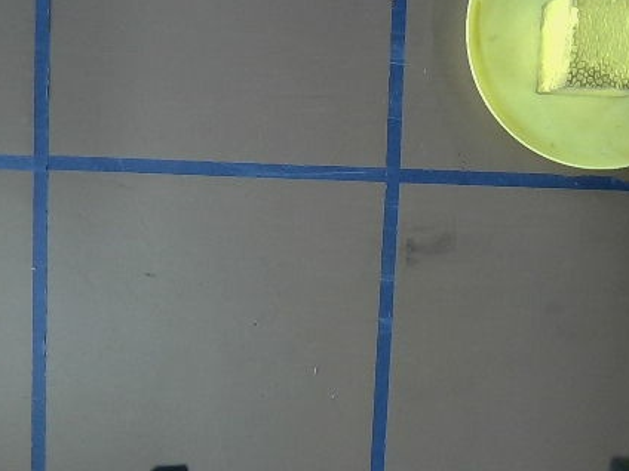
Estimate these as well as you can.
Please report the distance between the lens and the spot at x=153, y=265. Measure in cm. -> 48.7 centimetres
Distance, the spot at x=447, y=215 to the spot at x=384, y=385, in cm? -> 13.0 centimetres
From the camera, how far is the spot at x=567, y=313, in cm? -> 48.2 centimetres
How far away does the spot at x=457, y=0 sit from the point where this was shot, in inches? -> 18.1 inches
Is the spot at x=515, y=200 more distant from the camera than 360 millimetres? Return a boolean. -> True
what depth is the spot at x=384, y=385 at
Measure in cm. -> 49.2 centimetres
